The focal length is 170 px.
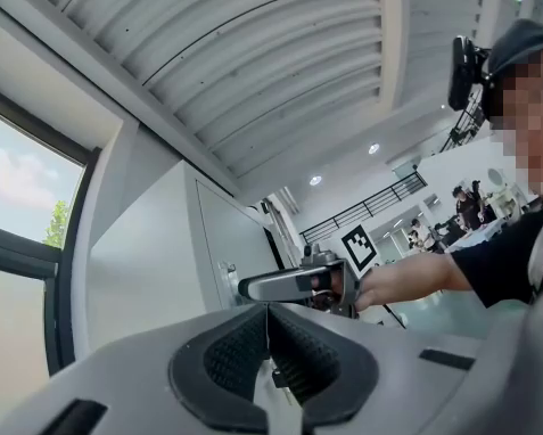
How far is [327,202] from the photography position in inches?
261.88

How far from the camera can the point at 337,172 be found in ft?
20.282

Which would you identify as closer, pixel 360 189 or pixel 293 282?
pixel 293 282

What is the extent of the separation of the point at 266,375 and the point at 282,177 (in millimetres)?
1665

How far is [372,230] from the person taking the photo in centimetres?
604.0

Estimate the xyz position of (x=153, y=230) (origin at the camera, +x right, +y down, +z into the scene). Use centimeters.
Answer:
(-18.5, 1.9, 23.6)

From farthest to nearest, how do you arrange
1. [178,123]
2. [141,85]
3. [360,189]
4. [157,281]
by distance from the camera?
[360,189]
[178,123]
[141,85]
[157,281]

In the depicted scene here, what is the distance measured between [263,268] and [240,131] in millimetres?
1370

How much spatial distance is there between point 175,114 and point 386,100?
78.01 inches

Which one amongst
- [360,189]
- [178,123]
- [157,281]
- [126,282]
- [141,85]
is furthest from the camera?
[360,189]

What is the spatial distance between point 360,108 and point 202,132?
1.638 m

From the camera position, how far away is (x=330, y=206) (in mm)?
6561

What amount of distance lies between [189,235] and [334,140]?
5.777 feet

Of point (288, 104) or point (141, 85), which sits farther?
point (288, 104)

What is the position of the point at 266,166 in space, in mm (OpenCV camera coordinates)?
(-47, -539, 1784)

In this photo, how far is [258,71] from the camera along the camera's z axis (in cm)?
102.0

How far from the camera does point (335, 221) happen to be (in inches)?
254.39

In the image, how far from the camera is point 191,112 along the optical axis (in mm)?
1103

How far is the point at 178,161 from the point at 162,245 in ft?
3.800

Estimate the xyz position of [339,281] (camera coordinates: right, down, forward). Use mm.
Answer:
(90, 84, 208)

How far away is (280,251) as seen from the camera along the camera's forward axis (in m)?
0.503

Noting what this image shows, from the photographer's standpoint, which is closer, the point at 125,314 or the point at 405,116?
the point at 125,314

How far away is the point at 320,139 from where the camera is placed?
165.0cm
